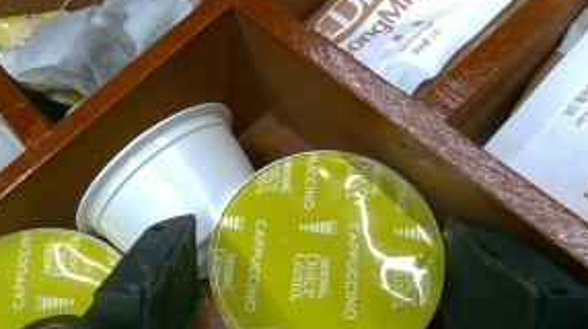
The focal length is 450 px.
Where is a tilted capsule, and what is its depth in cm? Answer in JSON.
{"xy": [323, 260], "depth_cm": 9.9}
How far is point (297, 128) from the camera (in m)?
0.15
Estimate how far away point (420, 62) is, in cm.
11.5
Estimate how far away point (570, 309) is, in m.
0.06
